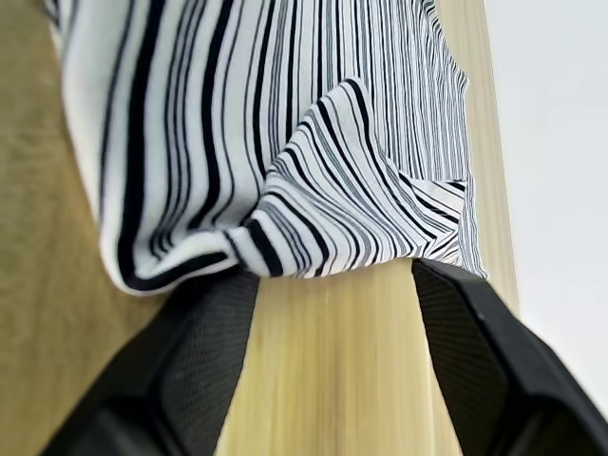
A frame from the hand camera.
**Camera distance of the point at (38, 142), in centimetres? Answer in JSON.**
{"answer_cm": 8}

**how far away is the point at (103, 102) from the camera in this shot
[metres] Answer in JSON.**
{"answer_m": 0.08}

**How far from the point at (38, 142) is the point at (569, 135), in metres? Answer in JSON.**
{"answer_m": 0.69}

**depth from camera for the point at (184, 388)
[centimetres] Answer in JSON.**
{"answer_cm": 6}

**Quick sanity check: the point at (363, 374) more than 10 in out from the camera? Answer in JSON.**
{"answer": false}

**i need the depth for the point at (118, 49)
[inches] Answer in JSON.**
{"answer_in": 3}

